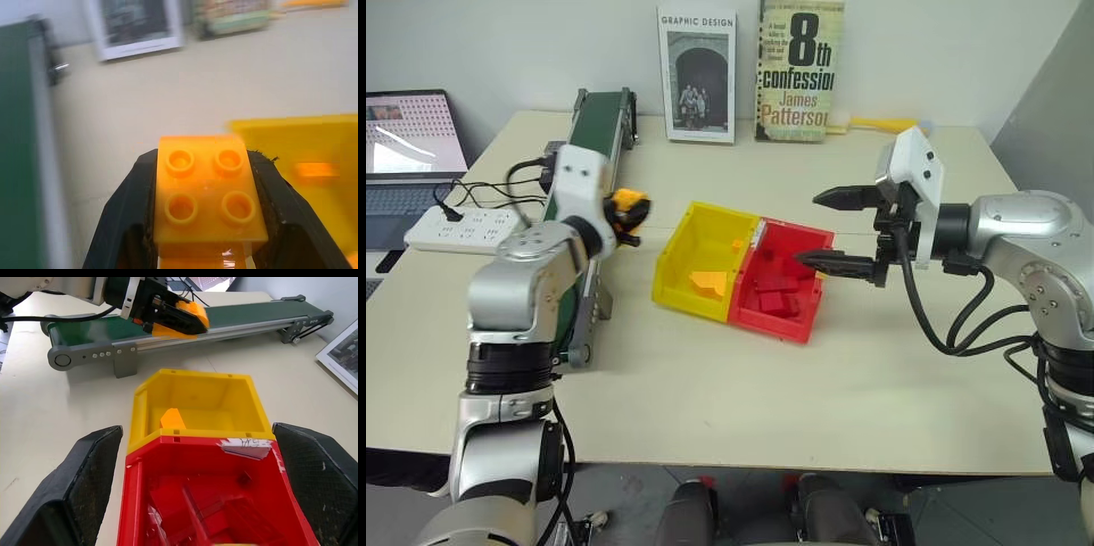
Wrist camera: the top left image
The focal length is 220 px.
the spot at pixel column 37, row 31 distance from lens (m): 0.387
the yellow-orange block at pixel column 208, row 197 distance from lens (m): 0.069
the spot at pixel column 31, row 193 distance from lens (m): 0.162
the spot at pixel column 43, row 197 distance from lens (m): 0.161
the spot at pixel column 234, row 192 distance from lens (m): 0.067
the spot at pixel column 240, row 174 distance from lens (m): 0.074
